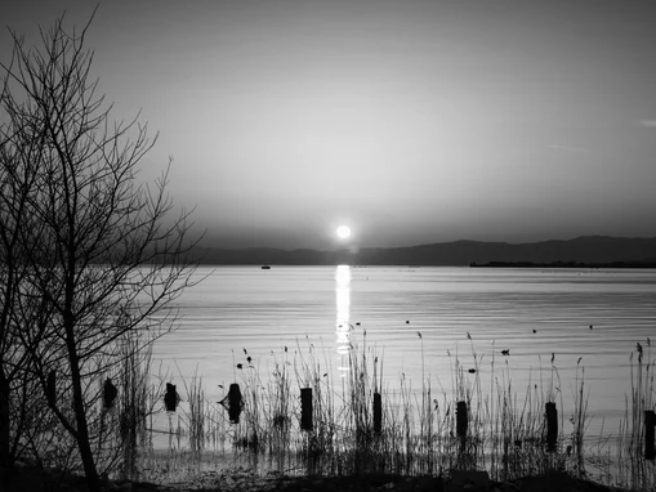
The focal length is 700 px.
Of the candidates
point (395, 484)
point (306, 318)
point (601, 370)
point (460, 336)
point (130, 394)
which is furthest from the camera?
point (306, 318)

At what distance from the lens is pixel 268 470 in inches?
579

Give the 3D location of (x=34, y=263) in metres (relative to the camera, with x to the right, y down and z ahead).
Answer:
(-3.58, 0.21, 8.68)

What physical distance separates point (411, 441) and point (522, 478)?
426cm

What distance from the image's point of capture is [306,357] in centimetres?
3361

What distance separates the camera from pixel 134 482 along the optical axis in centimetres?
1270

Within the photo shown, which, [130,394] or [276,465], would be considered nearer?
[276,465]

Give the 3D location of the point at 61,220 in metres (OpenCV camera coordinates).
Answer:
(-3.39, -0.32, 9.04)

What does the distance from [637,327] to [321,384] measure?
29951 mm

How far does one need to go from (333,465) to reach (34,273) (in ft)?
23.8

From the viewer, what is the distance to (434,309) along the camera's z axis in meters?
68.5

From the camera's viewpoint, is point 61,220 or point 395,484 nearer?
point 61,220

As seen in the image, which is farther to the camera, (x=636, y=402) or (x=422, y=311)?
(x=422, y=311)

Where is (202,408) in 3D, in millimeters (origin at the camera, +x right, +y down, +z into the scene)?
(-3760, 4912, 21280)

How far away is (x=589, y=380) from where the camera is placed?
2671 centimetres

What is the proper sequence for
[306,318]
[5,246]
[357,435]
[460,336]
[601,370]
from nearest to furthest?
1. [5,246]
2. [357,435]
3. [601,370]
4. [460,336]
5. [306,318]

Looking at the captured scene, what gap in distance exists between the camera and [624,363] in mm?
30832

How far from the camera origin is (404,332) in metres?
45.3

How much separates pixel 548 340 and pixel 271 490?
31147 millimetres

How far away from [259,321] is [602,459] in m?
40.3

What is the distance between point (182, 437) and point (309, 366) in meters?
11.8

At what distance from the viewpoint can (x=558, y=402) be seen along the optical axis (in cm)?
2249

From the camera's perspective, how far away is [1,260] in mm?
9678
